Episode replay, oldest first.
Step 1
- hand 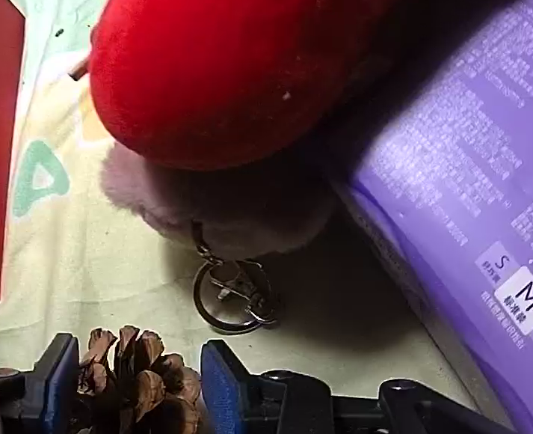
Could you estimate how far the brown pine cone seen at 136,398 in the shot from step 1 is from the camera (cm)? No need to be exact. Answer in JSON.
{"answer_cm": 13}
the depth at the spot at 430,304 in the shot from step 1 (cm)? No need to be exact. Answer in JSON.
{"answer_cm": 13}
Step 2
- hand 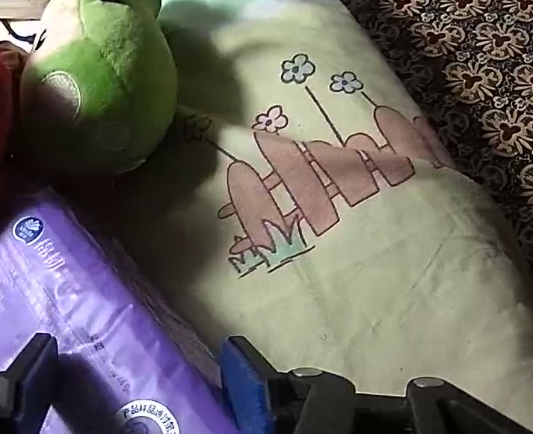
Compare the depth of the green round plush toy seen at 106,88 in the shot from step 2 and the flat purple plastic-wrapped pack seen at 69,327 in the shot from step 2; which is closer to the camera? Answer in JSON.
{"answer": "flat purple plastic-wrapped pack"}
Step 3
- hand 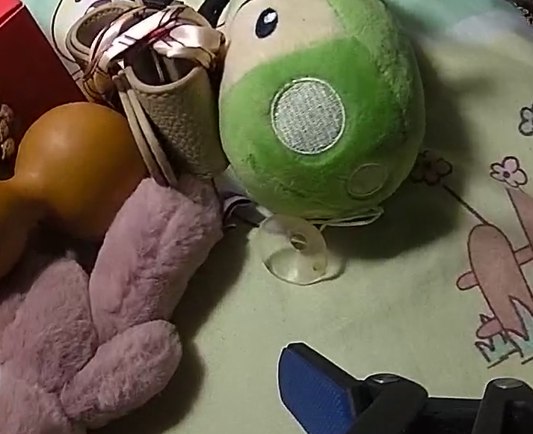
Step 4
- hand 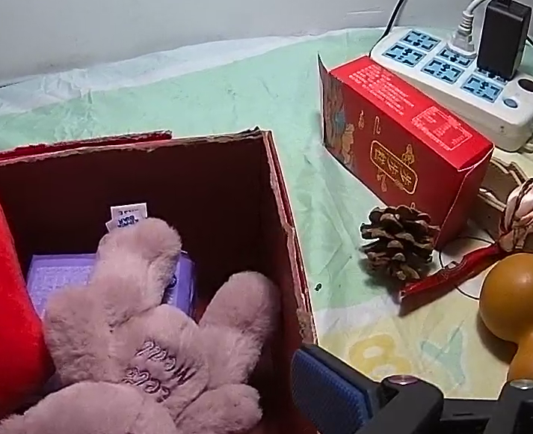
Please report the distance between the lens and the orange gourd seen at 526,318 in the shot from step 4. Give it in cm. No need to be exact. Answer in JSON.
{"answer_cm": 31}
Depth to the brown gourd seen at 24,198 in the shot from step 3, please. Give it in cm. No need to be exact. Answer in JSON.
{"answer_cm": 19}
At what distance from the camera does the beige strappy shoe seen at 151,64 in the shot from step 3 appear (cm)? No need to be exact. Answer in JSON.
{"answer_cm": 19}
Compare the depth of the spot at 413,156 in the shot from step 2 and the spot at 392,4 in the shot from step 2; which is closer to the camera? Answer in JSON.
{"answer": "spot at 413,156 in the shot from step 2"}
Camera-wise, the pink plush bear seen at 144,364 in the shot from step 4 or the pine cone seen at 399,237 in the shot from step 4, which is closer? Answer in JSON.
{"answer": "pink plush bear"}
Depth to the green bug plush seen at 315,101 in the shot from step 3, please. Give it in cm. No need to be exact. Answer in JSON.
{"answer_cm": 17}
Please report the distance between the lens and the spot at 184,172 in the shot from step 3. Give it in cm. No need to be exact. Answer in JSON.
{"answer_cm": 21}
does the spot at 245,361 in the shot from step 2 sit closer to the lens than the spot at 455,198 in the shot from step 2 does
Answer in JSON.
{"answer": true}
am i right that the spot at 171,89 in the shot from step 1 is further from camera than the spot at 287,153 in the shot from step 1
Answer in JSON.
{"answer": false}
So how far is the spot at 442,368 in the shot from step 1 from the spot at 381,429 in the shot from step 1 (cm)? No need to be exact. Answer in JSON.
{"answer_cm": 9}
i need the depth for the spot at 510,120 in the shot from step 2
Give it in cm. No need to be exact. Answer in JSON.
{"answer_cm": 35}
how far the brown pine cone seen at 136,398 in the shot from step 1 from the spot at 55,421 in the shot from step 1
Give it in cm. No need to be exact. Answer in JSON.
{"answer_cm": 4}
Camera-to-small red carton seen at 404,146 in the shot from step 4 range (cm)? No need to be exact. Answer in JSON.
{"answer_cm": 37}
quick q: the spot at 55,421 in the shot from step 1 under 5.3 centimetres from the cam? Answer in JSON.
{"answer": false}
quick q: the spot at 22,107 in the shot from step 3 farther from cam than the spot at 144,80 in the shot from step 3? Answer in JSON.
{"answer": true}
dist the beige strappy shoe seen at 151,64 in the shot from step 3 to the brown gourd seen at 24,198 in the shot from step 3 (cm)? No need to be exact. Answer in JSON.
{"answer_cm": 7}
